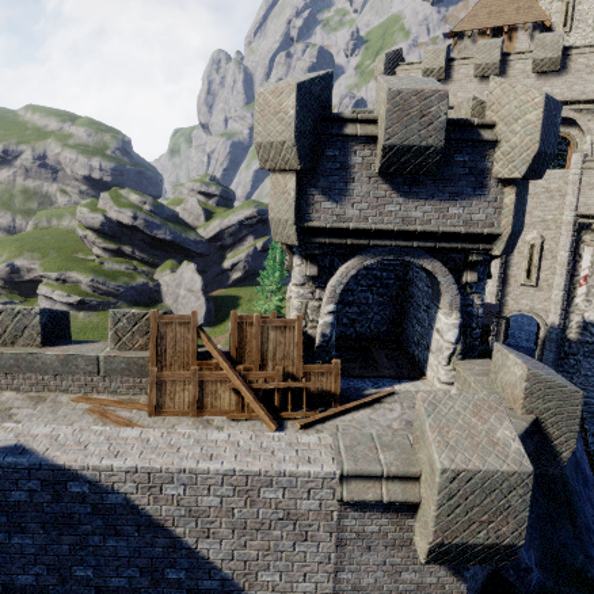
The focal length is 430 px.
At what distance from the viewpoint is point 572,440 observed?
8.93m

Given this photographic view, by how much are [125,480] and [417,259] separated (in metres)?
7.64

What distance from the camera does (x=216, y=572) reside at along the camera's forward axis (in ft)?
24.2

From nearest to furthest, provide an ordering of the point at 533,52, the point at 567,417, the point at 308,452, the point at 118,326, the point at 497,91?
the point at 308,452, the point at 567,417, the point at 497,91, the point at 118,326, the point at 533,52

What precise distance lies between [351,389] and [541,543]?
4.99 meters

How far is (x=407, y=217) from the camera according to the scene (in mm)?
10097

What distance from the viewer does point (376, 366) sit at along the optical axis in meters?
13.3

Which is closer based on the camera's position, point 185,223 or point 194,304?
point 194,304

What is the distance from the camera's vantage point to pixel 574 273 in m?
21.5

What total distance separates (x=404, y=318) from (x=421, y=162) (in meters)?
6.88

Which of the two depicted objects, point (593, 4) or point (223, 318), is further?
point (223, 318)

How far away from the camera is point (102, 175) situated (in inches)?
3067

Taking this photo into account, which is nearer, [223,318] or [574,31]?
[574,31]

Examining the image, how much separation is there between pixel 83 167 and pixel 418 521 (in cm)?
8589

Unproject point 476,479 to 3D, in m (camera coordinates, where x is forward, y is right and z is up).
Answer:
(6.30, 2.50, -2.50)

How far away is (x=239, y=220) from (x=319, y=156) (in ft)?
191

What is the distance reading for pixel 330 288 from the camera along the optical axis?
10.8m

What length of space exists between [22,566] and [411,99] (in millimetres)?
11005

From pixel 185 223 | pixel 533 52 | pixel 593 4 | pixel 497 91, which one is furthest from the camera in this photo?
pixel 185 223

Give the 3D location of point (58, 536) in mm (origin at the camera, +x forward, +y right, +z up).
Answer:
(7184, -3748, -3725)

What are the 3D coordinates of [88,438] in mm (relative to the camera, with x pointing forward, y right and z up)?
(7425, -3455, -2313)

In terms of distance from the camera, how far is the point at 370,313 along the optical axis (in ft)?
50.5

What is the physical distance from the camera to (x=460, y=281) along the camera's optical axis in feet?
36.2
